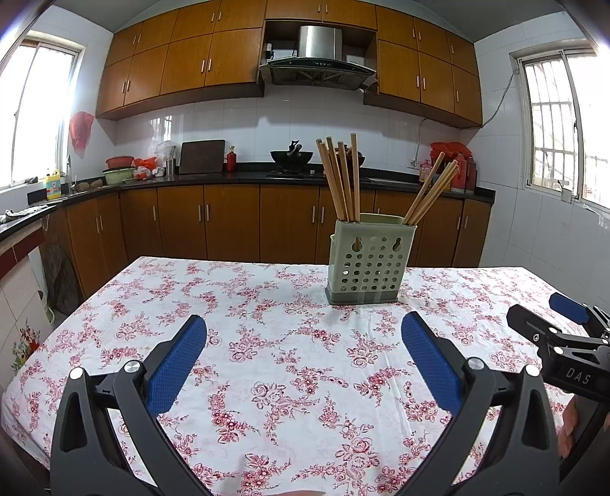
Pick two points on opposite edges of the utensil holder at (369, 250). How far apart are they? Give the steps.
True span ≈ 15.3 cm
Edges: (366, 303), (375, 214)
Span in the image = √((375 − 366)² + (303 − 214)²) = 89 px
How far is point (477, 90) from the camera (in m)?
1.360
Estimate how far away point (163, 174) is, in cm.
174.9
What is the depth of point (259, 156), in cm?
186.1
